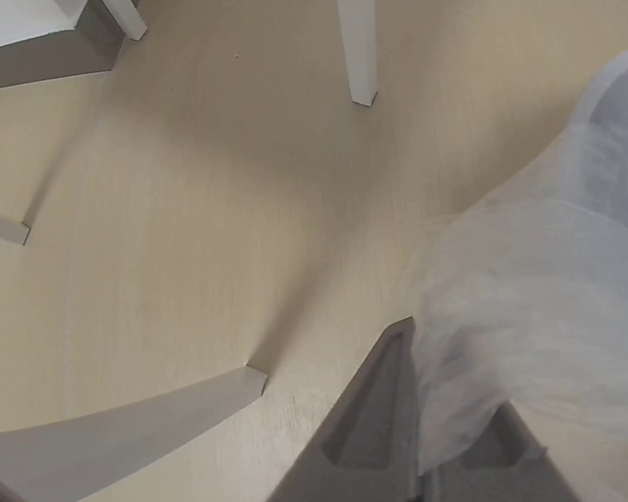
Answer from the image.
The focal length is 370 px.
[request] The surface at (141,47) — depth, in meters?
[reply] approx. 0.482 m
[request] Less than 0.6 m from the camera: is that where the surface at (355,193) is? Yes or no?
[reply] yes
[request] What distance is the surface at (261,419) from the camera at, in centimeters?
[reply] approx. 37.3 cm
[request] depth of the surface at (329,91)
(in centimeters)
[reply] approx. 41.4 cm
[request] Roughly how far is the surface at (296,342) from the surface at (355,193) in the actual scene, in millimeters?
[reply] approx. 164 mm
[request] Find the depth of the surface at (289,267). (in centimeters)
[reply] approx. 39.0 cm
